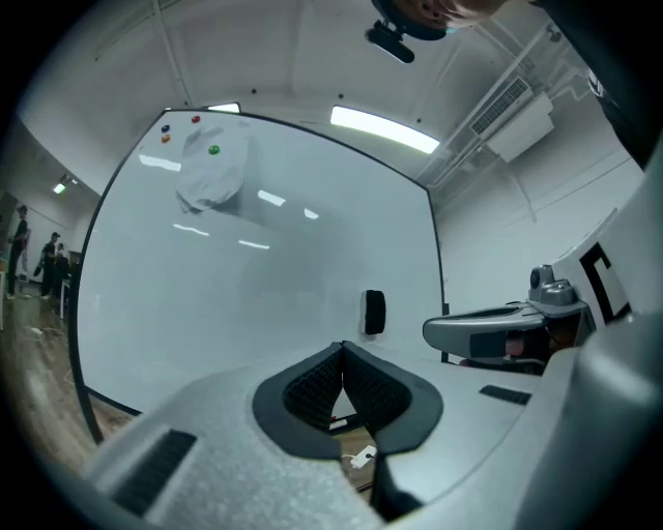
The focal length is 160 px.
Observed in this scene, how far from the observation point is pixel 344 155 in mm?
501

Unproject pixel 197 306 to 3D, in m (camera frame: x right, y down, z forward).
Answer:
(-0.278, 0.085, 0.251)

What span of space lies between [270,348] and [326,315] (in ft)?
0.478

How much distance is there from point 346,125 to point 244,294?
1.792 m

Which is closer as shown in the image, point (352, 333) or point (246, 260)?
point (246, 260)

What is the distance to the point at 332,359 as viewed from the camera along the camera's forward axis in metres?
0.093

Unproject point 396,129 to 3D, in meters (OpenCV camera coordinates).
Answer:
(0.628, -1.384, 1.245)

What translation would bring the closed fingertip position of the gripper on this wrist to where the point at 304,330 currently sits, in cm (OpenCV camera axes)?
(-7.7, 9.5, 22.3)

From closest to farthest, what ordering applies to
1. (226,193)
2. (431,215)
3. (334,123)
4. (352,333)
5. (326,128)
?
1. (226,193)
2. (352,333)
3. (431,215)
4. (334,123)
5. (326,128)

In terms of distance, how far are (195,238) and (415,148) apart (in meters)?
2.126

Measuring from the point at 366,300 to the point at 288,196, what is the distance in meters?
0.338

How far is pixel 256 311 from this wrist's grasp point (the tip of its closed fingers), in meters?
0.260

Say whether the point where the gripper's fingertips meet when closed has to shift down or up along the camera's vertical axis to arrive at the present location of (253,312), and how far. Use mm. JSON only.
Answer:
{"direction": "down", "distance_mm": 45}

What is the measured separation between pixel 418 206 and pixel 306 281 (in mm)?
591

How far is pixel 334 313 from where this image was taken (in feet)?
1.218

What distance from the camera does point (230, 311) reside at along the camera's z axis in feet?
0.914

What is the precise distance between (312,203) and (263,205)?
0.128 metres

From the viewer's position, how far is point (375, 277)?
44.4cm

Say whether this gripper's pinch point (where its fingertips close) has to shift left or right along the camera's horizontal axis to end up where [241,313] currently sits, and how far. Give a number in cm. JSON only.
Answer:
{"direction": "left", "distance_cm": 19.9}

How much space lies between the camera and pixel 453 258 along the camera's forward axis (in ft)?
7.809

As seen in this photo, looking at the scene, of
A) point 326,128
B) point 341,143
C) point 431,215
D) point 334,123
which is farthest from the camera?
point 326,128

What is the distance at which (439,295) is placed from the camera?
1.869 ft

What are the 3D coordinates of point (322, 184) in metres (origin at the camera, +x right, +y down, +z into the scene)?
(-0.036, -0.238, 0.434)

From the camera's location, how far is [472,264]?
198.3 centimetres

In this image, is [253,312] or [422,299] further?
[422,299]

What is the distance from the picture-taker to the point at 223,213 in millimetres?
306
